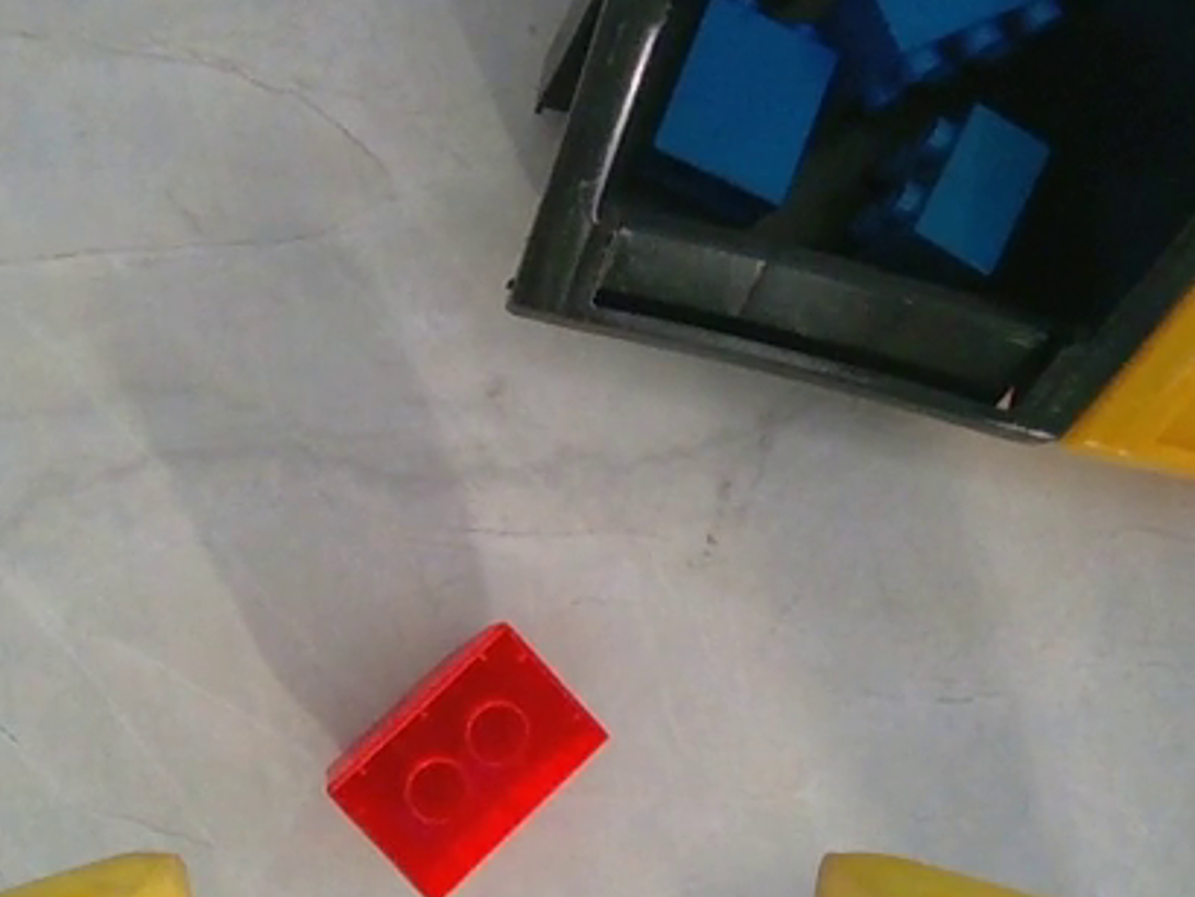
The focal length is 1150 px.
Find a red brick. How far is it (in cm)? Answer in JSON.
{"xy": [468, 758], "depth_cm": 22.5}
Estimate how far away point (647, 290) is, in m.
0.223
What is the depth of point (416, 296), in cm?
25.1
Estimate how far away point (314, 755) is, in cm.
24.2
